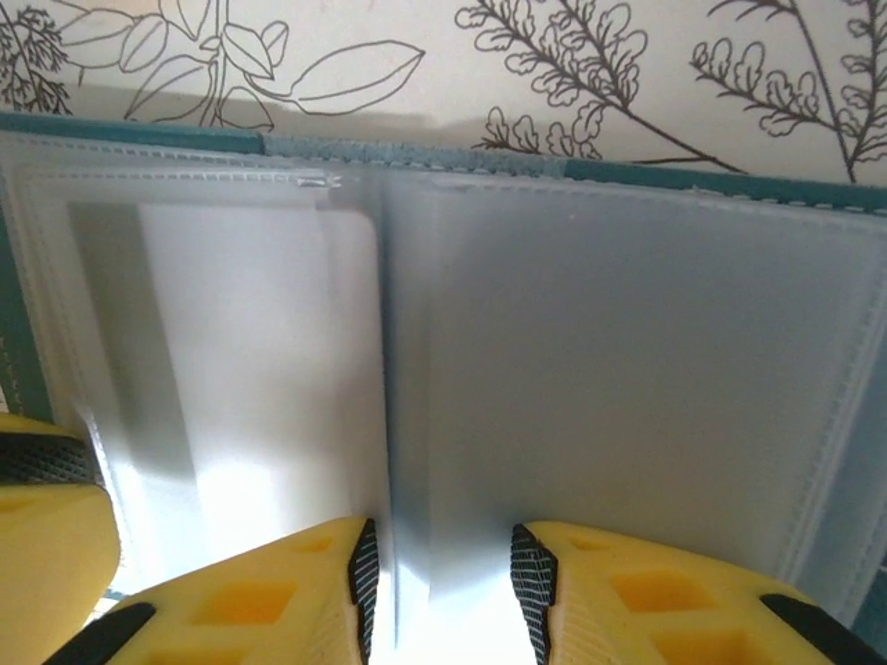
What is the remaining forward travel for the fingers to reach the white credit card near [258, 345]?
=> 0.5 cm.
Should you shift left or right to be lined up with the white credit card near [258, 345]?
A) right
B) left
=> B
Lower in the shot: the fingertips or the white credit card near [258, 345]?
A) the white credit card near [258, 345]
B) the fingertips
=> B
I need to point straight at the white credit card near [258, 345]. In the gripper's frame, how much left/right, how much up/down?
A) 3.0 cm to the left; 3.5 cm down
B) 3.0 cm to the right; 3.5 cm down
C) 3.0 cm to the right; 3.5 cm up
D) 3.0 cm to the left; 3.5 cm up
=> D
